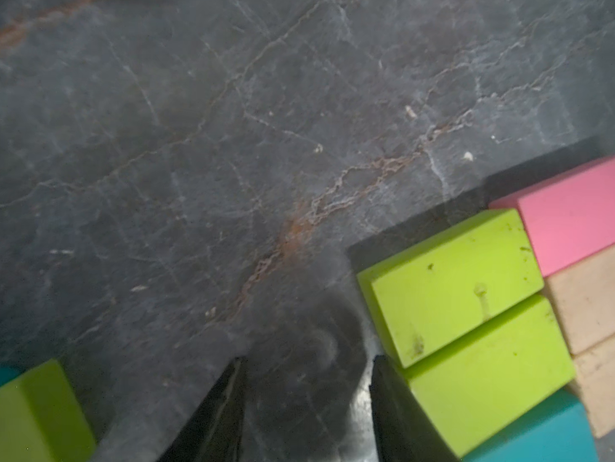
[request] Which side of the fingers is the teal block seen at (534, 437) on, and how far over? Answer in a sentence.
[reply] The left/right displacement of the teal block seen at (534, 437) relative to the tool tip is 3.1 inches right.
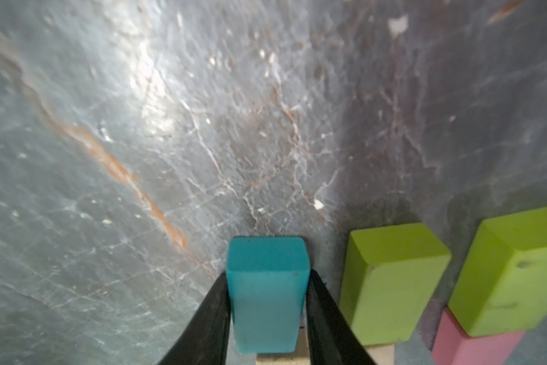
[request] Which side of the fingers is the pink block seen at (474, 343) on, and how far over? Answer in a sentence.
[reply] The left/right displacement of the pink block seen at (474, 343) relative to the tool tip is 4.1 inches right.
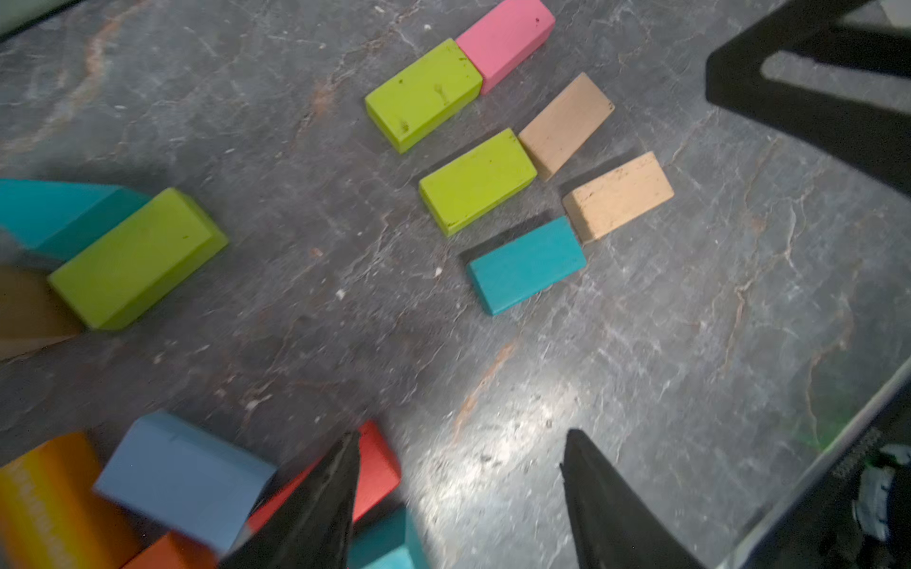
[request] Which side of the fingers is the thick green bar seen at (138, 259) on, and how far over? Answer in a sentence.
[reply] The left/right displacement of the thick green bar seen at (138, 259) relative to the tool tip is 5.6 inches left.
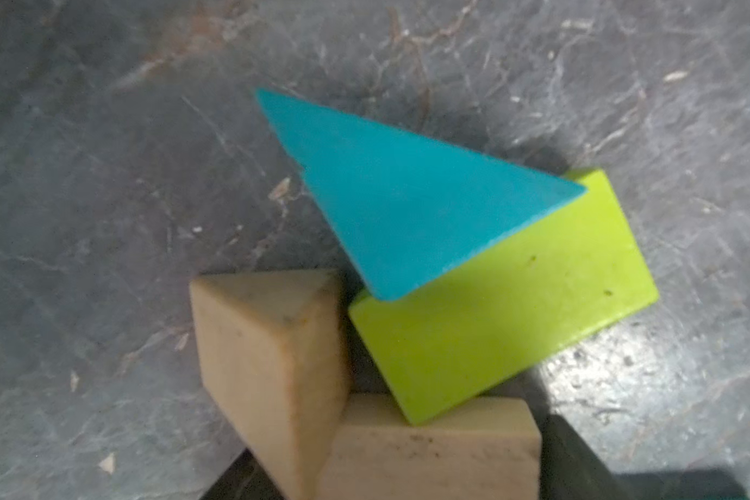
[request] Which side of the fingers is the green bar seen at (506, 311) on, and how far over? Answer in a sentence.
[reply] The left/right displacement of the green bar seen at (506, 311) relative to the tool tip is 0.8 inches right.
